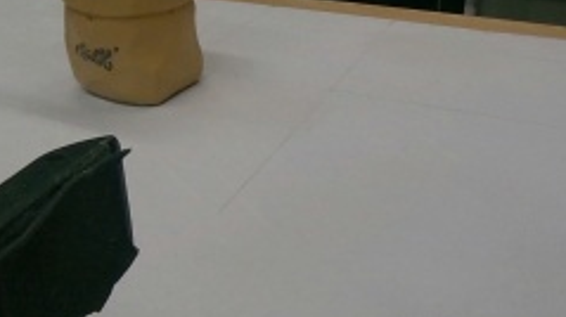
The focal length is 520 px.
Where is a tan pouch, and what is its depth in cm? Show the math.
Position in the image: (131, 29)
Edge pixels: (65, 39), (194, 22)
Size in pixels = √((194 - 65)² + (39 - 22)²) = 130 px
Real size ≈ 8.0 cm
Distance = focal length · real size / size in pixels = 520 · 8.0 / 130 = 32.0 cm
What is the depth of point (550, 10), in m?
1.657
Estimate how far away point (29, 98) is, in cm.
33.3
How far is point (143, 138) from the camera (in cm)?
29.1
